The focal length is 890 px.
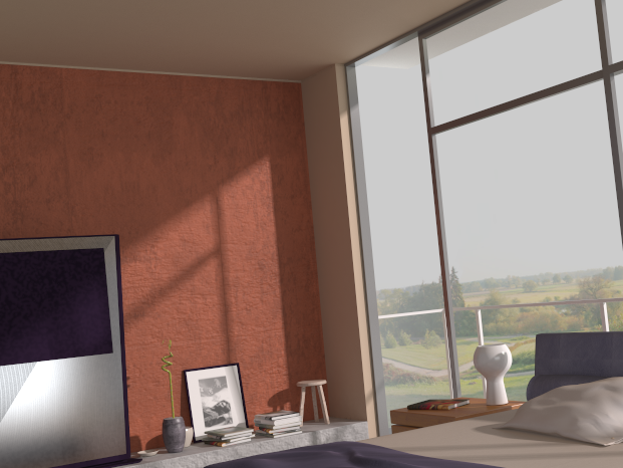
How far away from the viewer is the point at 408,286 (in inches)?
940

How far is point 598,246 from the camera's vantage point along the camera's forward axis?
2306cm

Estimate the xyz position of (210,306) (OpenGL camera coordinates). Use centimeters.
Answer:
(-79, -57, -712)

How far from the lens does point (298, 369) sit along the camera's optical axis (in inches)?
293

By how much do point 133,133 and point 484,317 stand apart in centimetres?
1782

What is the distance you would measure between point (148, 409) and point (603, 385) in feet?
12.8

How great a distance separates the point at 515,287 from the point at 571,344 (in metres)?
19.2

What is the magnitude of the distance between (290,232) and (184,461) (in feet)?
7.05

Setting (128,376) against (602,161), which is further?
(602,161)

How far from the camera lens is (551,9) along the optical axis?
77.5 feet

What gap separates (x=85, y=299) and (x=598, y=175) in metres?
19.4

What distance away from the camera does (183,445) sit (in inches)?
255

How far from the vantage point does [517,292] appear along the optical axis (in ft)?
76.7

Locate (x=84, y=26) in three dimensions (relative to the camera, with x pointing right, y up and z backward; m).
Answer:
(-1.46, 1.34, -5.89)

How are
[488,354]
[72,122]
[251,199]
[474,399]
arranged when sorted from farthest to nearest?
[251,199]
[72,122]
[474,399]
[488,354]

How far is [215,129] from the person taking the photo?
730cm

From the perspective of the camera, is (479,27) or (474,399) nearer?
(474,399)

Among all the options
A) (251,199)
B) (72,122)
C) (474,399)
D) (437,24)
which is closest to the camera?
(474,399)

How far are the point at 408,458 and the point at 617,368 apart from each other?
1.41 metres

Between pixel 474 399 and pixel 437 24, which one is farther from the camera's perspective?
pixel 437 24

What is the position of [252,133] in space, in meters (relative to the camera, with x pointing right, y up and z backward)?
(-0.49, 0.84, -7.46)

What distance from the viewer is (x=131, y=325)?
6793 millimetres

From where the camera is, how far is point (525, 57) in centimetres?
2369
